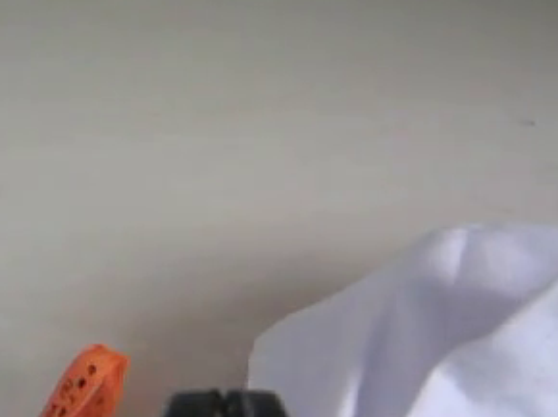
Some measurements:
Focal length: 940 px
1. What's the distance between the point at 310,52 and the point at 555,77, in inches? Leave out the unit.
3.2
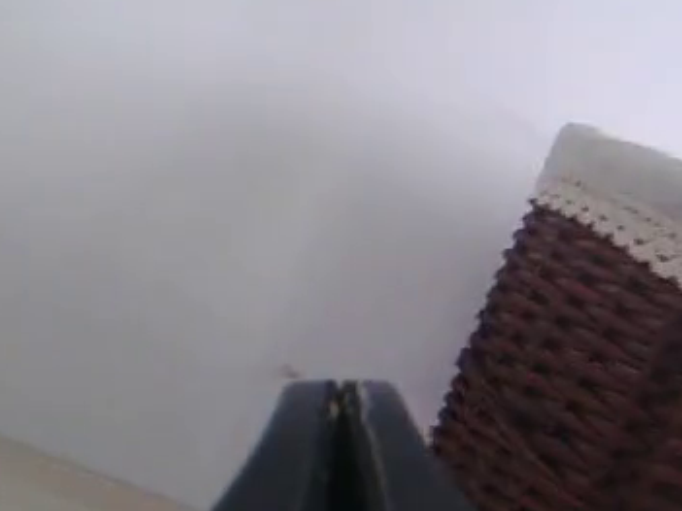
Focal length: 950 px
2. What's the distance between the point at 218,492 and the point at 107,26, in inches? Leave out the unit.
13.3
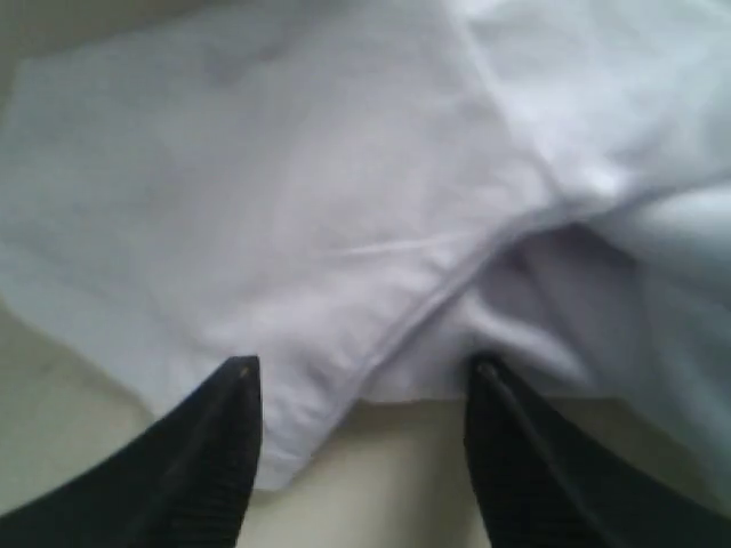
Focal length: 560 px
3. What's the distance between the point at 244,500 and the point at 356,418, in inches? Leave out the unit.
1.3
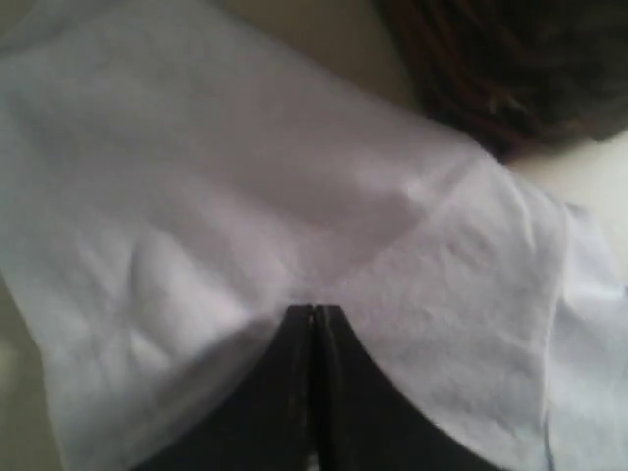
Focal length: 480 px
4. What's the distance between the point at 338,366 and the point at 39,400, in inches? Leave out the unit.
2.7
